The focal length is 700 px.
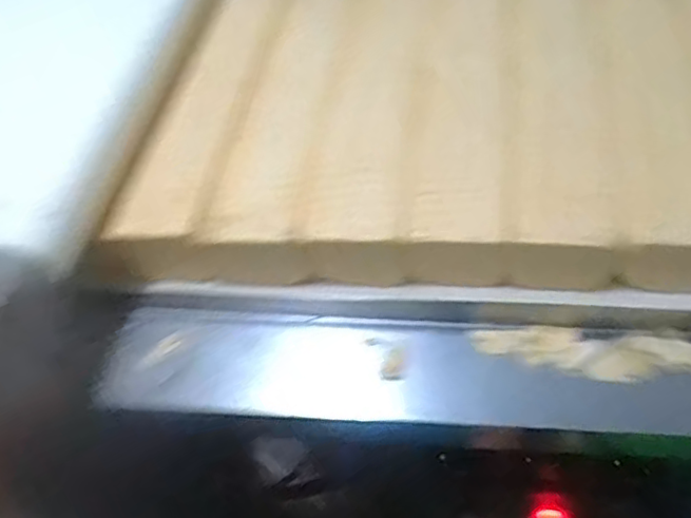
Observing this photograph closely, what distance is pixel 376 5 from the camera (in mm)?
688

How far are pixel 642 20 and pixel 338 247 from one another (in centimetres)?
34.9

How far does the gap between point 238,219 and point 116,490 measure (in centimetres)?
61.0

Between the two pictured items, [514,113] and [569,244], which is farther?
[514,113]

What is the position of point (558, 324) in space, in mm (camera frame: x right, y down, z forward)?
(147, 45, 467)

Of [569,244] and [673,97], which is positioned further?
[673,97]

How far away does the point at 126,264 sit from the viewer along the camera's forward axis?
0.521m

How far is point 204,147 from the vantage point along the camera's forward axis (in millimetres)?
583

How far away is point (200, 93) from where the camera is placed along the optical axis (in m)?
0.628

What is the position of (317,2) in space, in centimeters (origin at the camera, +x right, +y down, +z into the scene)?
(-2.7, -25.9, 71.0)

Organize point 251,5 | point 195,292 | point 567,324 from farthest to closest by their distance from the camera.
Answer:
point 251,5 > point 195,292 > point 567,324

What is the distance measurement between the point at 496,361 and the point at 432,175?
146mm

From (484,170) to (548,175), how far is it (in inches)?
1.87

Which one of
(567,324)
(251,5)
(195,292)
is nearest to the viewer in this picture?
(567,324)

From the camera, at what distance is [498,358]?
47.6 cm

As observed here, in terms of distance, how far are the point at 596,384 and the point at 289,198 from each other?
0.854 ft

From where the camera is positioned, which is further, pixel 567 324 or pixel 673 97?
pixel 673 97

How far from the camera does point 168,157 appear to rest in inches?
22.67

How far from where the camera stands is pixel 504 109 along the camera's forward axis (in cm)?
56.6

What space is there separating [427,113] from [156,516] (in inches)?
27.54

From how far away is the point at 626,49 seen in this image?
1.905 feet

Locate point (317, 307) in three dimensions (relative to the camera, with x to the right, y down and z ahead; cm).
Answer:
(-2.0, 3.6, 52.3)

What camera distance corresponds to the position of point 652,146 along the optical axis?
1.702ft
